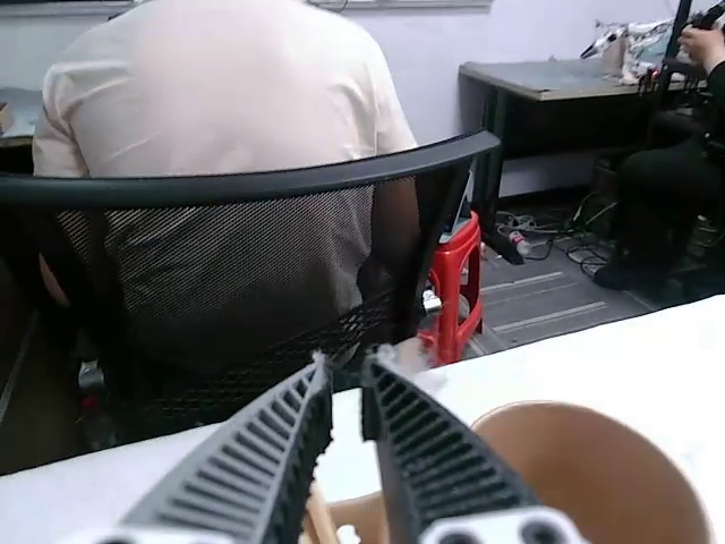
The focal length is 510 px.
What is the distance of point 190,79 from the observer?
57.9 centimetres

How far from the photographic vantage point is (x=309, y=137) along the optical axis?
62.1 centimetres

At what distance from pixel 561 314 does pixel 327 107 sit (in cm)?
112.9

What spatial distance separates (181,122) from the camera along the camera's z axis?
1.897 ft

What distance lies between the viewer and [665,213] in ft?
4.906

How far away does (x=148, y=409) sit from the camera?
0.646 meters

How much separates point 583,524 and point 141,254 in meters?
0.452

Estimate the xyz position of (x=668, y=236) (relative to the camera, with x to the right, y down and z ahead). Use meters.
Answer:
(0.934, -0.086, 1.517)

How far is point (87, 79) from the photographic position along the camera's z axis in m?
0.577

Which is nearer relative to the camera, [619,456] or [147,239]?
[619,456]

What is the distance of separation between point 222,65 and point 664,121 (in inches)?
56.59

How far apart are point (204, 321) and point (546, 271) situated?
135.5 cm

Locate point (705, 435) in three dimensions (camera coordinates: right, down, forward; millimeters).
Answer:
(285, 137, 413)

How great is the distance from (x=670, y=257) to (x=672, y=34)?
66.9 centimetres

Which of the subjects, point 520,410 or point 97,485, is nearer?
point 520,410

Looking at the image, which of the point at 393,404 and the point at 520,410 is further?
the point at 520,410

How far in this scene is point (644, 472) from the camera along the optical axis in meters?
0.171

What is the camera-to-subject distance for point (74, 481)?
0.384m

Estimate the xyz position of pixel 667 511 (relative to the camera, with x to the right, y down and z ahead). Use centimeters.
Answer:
(10.3, 8.0, 16.6)

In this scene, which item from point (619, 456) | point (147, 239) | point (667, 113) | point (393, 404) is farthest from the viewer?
point (667, 113)

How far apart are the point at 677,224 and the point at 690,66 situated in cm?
45.0

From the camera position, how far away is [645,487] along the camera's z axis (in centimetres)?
17.2

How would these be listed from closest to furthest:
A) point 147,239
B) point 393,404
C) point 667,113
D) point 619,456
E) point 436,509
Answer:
point 436,509
point 393,404
point 619,456
point 147,239
point 667,113
